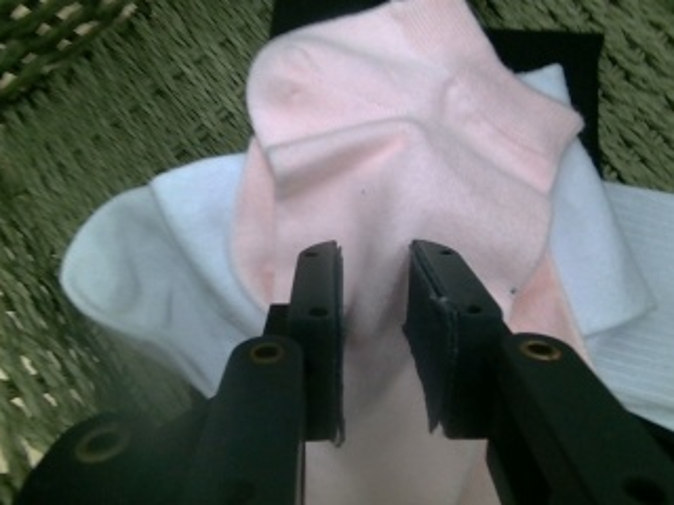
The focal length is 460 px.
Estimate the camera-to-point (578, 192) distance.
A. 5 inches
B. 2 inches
A.
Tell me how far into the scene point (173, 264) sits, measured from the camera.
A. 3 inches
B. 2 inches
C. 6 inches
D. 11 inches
C.
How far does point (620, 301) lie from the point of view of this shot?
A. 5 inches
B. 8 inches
A.
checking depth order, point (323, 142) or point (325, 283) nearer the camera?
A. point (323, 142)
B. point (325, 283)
B.
